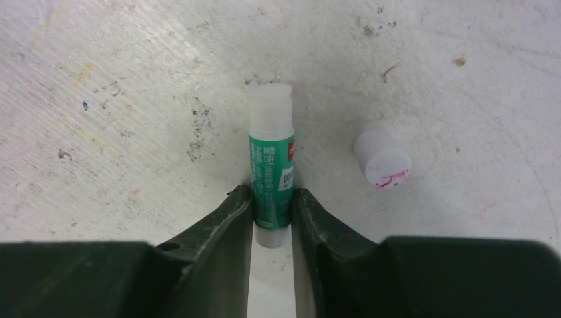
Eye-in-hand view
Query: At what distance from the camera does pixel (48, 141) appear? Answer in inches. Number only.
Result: 5.3
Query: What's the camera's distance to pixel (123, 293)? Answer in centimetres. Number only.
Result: 3.1
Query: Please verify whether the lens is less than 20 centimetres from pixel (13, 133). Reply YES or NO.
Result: YES
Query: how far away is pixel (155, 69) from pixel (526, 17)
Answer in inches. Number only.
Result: 5.9
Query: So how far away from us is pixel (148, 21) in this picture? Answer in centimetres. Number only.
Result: 11.1
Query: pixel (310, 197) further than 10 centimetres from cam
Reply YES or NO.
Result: YES
